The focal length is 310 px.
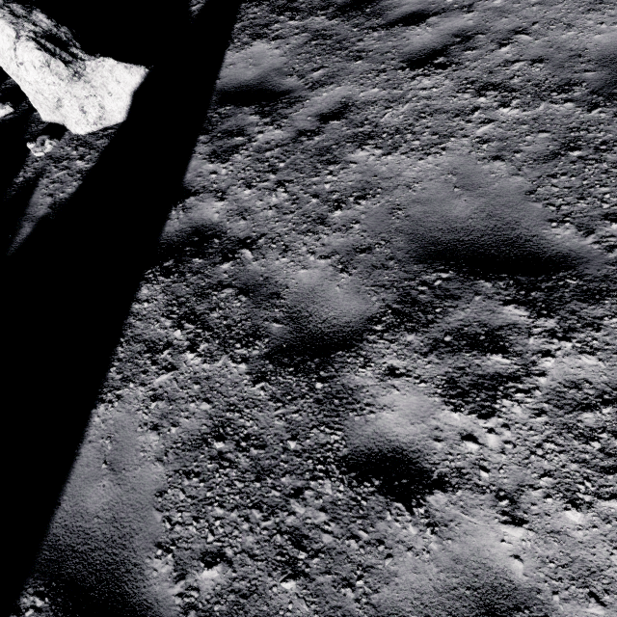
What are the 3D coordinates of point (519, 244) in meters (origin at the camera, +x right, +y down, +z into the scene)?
(1.82, -0.55, 2.67)

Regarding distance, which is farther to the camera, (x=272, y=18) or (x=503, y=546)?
(x=272, y=18)

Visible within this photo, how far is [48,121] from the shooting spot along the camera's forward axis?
18.2 ft

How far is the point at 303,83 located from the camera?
14.5 ft

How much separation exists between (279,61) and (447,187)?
12.2 ft

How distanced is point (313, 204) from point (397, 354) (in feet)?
6.28

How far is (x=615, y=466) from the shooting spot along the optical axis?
6.48 feet

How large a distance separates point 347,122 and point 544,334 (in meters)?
3.21

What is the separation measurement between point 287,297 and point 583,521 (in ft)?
8.77

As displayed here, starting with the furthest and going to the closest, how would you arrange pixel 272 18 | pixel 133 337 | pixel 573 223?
pixel 272 18 → pixel 133 337 → pixel 573 223

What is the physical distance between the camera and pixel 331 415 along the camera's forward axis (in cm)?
255

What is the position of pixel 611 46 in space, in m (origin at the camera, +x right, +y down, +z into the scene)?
(3.24, -2.80, 3.30)

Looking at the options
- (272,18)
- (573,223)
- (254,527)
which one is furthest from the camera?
(272,18)

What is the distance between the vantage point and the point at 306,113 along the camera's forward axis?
413cm

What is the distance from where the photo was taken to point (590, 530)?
1911 millimetres

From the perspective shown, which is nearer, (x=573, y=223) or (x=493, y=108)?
(x=573, y=223)

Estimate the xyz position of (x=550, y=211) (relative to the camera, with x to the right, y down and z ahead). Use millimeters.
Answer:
(2131, -851, 2711)

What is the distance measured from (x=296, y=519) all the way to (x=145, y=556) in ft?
4.04

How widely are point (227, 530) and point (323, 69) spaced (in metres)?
5.61

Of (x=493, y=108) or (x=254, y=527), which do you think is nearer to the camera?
(x=254, y=527)

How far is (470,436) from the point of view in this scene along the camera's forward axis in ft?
7.39

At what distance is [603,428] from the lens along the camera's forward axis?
205 cm

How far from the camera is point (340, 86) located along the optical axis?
4.17 m
